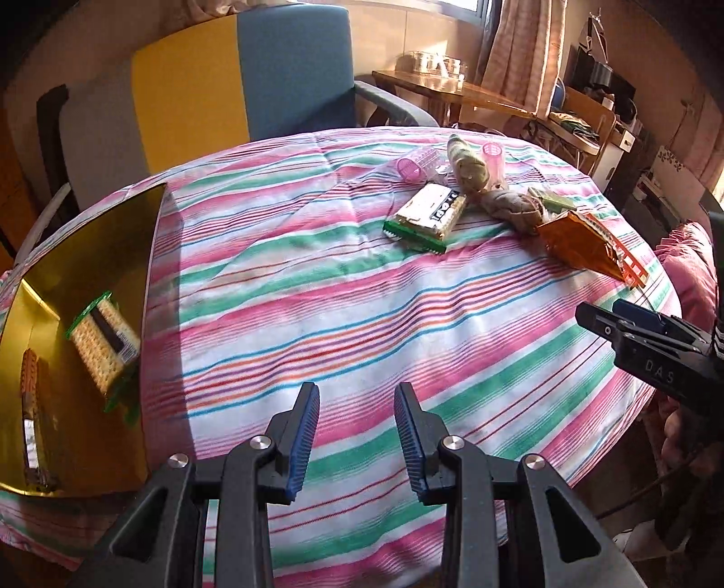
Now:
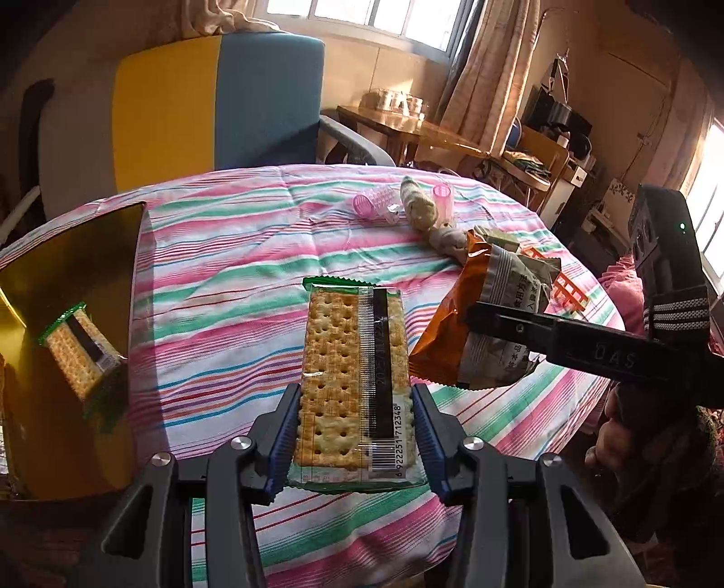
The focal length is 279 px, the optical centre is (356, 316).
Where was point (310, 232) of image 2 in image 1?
[348, 198]
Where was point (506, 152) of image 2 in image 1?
[551, 113]
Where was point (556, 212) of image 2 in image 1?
[607, 177]
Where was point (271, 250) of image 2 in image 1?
[306, 219]
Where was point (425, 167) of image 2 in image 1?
[470, 127]
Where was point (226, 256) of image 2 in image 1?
[258, 229]
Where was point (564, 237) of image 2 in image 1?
[617, 204]
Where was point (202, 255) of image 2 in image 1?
[232, 230]
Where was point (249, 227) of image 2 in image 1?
[282, 196]
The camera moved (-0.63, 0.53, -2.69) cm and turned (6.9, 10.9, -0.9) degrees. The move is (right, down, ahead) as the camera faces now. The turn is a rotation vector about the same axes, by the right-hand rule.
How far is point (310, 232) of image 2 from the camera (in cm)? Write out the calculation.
In image 1: (348, 198)
Lens distortion: too large to triangulate
Estimated depth ≈ 31.2 cm
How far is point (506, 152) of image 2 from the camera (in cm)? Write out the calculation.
In image 1: (551, 113)
Lens distortion: too large to triangulate
Estimated depth ≈ 124.2 cm
